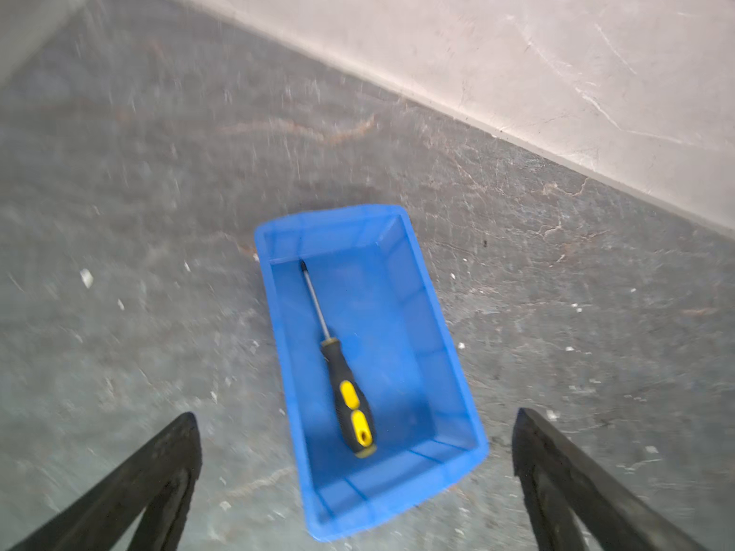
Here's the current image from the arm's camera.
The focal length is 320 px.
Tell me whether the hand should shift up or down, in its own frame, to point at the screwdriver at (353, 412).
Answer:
down
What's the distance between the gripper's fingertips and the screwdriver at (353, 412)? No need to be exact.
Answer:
17 centimetres
